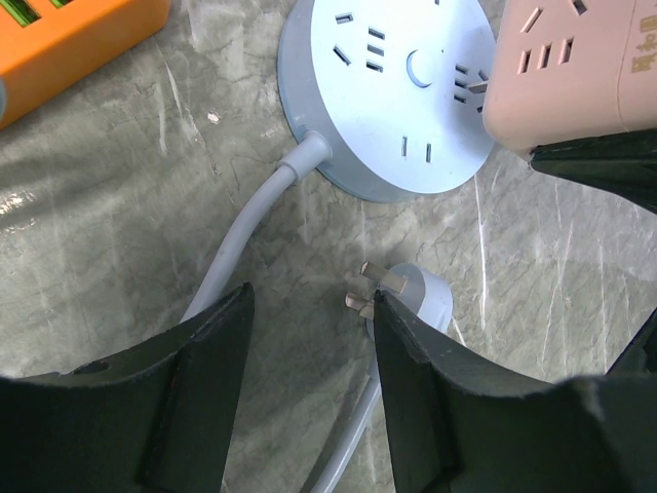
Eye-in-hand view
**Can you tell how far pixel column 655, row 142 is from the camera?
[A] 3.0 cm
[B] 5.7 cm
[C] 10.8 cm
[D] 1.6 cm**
C

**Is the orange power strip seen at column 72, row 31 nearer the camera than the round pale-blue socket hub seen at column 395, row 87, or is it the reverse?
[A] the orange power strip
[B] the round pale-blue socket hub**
A

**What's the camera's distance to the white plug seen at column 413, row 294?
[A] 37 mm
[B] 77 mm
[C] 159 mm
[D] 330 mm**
C

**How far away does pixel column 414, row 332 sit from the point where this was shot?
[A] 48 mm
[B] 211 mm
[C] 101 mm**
C

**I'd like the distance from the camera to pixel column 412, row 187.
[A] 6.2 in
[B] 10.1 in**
A

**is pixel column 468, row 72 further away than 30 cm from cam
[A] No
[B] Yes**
A

